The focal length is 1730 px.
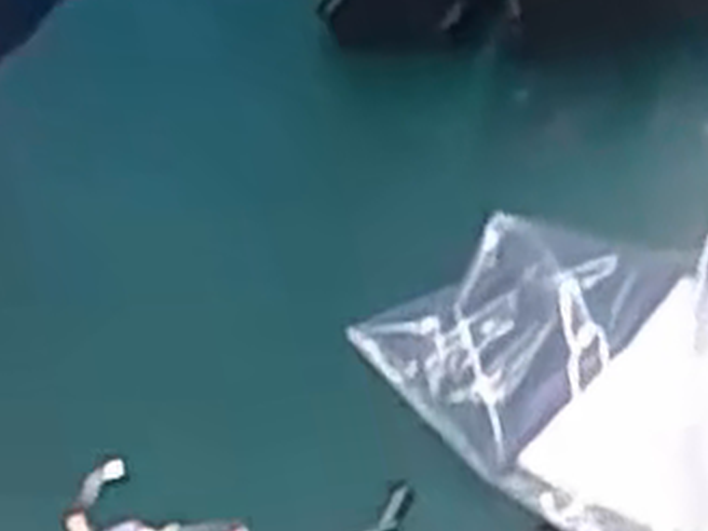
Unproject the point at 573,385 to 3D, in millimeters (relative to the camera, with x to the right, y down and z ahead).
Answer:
(48, 27, 381)

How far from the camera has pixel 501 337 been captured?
1.256ft

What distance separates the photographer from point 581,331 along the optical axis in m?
0.368

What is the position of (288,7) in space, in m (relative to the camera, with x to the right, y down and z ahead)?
(-0.023, -0.092, 0.627)

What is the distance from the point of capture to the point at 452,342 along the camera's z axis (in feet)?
1.233

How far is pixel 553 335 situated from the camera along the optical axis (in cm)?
37.2

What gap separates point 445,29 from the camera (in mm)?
564

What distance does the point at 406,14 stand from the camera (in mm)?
568

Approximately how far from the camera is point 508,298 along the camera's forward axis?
1.282 feet

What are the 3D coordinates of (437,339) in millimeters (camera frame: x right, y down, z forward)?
(18, 16, 380)

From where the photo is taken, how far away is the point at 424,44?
57.6 centimetres

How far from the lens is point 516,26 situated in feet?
1.753
